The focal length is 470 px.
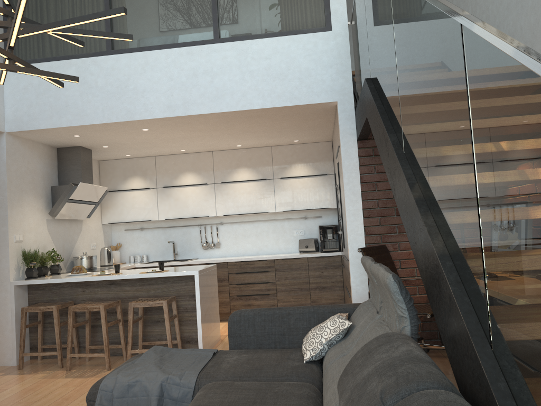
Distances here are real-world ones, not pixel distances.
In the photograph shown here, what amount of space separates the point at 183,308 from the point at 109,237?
2834 millimetres

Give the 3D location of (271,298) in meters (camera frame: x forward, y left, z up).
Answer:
(6.32, -0.01, -1.29)

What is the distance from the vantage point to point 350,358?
235 cm

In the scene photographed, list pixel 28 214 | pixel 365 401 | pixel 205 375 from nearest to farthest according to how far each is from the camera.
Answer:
pixel 365 401, pixel 205 375, pixel 28 214

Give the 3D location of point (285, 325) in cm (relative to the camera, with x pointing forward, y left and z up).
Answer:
(319, -10, -83)

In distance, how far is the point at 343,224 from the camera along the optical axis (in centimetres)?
508

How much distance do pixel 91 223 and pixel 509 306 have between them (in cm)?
626

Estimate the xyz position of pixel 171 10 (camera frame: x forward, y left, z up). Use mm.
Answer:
(4824, 1020, 1977)

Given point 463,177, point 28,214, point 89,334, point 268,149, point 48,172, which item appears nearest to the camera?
point 463,177

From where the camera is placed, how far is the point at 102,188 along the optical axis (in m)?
6.16

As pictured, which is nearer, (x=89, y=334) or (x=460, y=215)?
(x=460, y=215)

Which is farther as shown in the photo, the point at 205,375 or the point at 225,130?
the point at 225,130

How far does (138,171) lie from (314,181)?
2.58 metres

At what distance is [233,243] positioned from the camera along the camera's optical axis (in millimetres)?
7007

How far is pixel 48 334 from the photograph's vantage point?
4965 mm

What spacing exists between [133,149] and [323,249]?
2883mm

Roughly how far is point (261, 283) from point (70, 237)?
2.55m

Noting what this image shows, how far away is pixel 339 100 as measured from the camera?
4.54 m

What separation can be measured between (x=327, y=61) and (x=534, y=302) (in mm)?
3907

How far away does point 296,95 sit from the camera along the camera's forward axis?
4.59m

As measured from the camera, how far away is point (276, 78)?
4621mm

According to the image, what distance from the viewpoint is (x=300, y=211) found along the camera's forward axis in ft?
22.7
